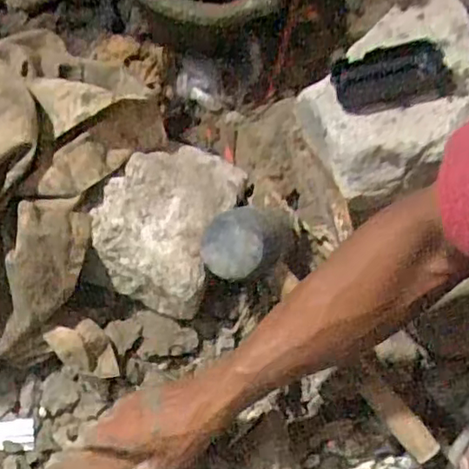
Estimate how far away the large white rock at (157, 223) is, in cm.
64.5
